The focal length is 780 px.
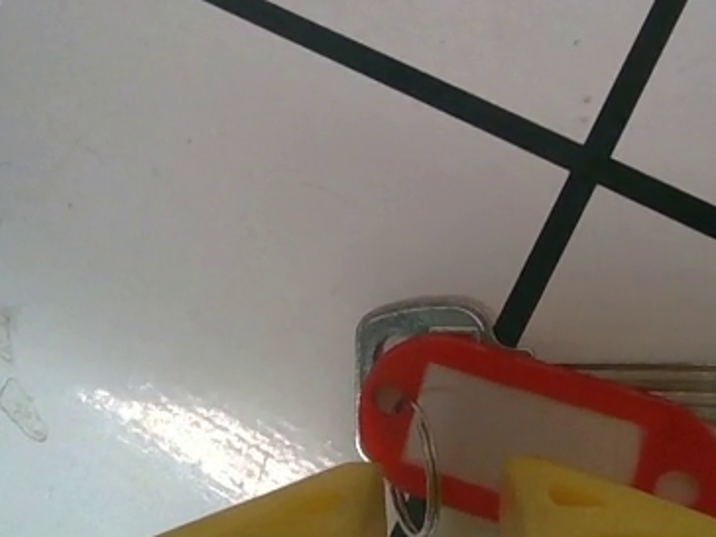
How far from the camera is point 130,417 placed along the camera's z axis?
0.124 metres

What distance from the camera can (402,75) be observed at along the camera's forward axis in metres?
0.110

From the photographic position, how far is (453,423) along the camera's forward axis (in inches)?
4.24

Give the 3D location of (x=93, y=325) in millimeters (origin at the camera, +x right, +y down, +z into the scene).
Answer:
(-41, 9, 125)

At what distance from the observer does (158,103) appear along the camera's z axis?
4.77 inches

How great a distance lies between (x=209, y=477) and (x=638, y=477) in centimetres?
6.2

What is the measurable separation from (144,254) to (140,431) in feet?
0.088

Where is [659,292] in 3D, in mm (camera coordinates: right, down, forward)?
(40, 3, 100)

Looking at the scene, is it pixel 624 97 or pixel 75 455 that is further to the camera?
pixel 75 455

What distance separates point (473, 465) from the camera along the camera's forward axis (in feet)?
0.352

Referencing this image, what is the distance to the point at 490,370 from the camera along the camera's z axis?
0.346ft

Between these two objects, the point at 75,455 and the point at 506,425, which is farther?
the point at 75,455

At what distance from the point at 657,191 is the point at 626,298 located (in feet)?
0.048

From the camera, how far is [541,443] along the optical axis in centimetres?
10.5

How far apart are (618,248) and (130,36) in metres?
0.081

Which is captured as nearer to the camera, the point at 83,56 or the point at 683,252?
the point at 683,252

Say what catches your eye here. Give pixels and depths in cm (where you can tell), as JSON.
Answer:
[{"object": "red tag", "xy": [583, 427], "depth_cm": 10.3}, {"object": "silver key", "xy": [671, 380], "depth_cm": 10.0}, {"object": "small split ring", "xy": [416, 469]}]

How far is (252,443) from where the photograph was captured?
0.118 meters
